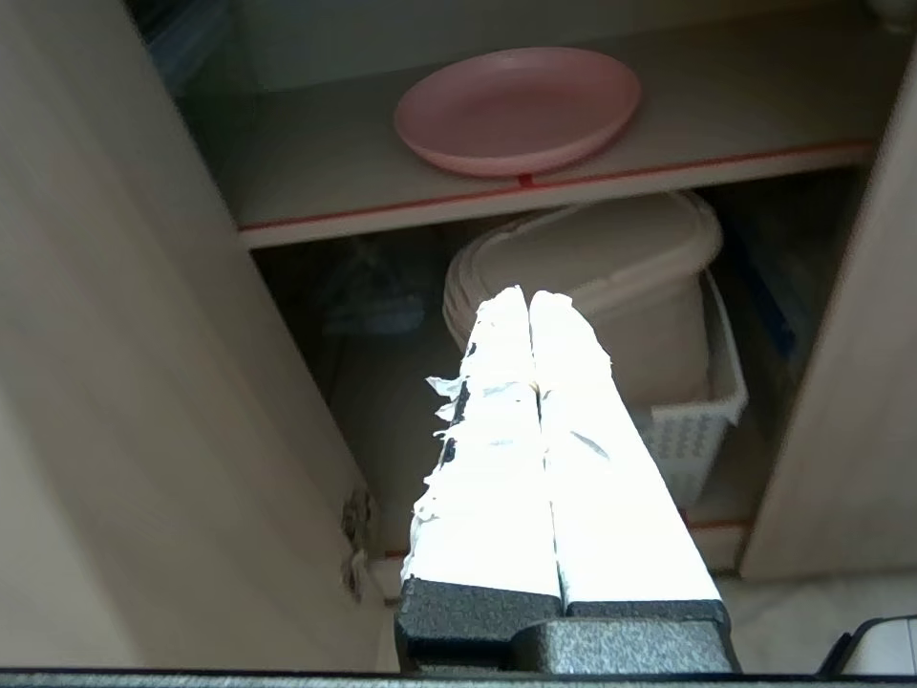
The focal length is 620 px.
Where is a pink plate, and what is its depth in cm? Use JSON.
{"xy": [515, 111], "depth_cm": 53.8}
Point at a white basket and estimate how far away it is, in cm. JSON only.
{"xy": [680, 428], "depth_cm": 59.2}
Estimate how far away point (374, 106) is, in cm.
59.3
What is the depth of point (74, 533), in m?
0.28
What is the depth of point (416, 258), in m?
1.03
